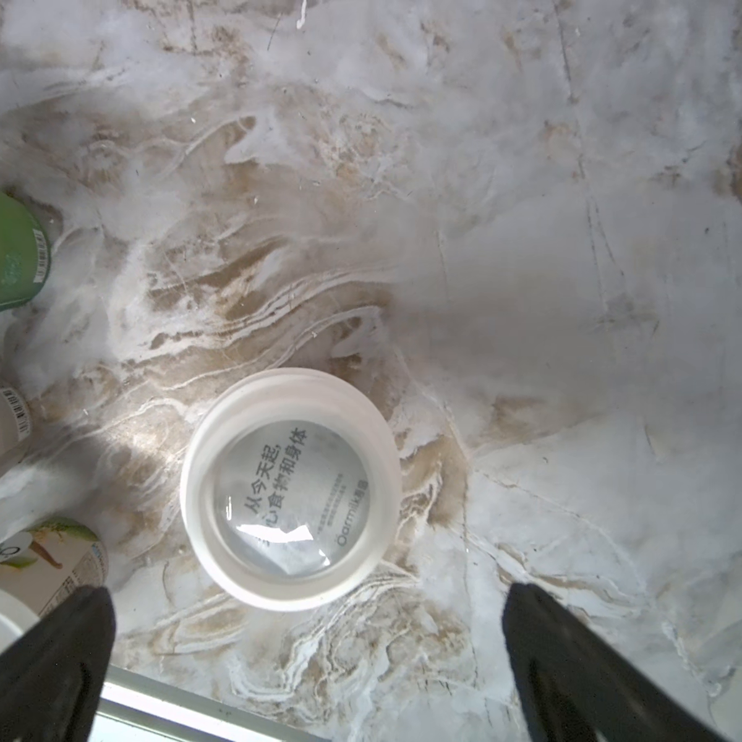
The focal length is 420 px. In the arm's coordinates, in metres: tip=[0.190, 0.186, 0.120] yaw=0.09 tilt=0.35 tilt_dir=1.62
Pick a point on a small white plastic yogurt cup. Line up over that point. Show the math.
Small white plastic yogurt cup: pixel (292, 472)
Where the gripper would land: (311, 530)
Error right in the picture ≈ -0.005 m
Error up in the picture ≈ 0.018 m
Picture right, in the arm's axes = (cos(yaw), sin(yaw)) = (cos(0.09), sin(0.09)) = (0.996, 0.090)
Picture up, in the arm's axes = (-sin(yaw), cos(yaw)) = (-0.090, 0.996)
Move = error right · picture right + error up · picture up = -0.005 · (0.996, 0.090) + 0.018 · (-0.090, 0.996) = (-0.007, 0.017) m
New position = tip + move = (0.190, 0.186) + (-0.007, 0.017) = (0.183, 0.203) m
Distance to move = √((-0.007)² + 0.017²) = 0.018 m
Lined up to begin with (within 0.02 m)? 0.018 < 0.02, so yes
